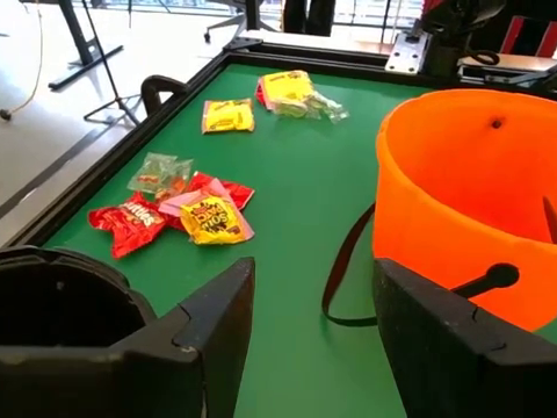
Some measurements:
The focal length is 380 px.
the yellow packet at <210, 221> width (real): 5.1 cm
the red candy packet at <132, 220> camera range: 38.6 cm
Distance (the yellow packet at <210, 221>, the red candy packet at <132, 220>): 8.4 cm
